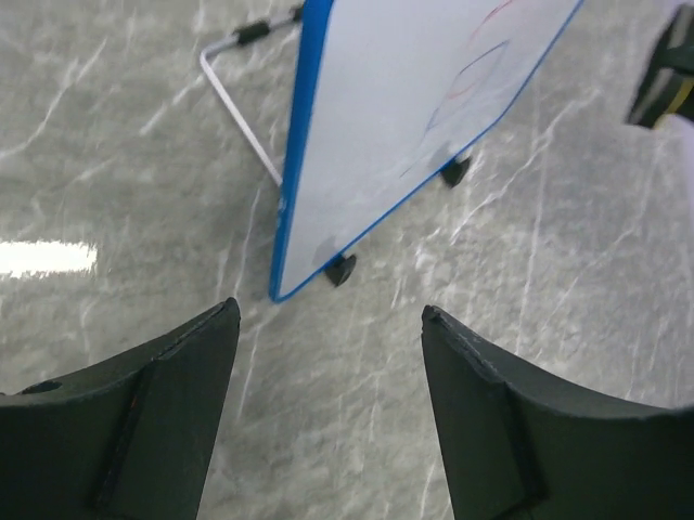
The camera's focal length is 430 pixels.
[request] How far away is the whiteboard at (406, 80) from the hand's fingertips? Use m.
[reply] 0.097 meters
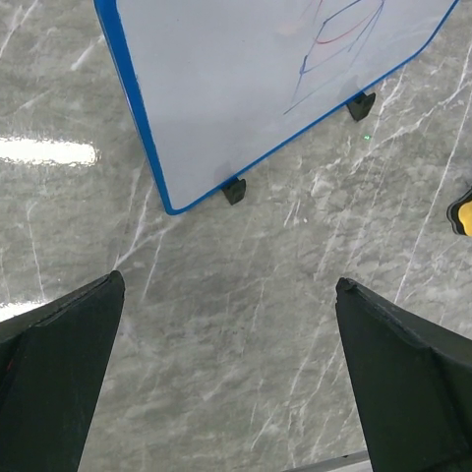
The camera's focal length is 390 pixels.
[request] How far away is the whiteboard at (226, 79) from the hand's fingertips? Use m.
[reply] 0.107 meters
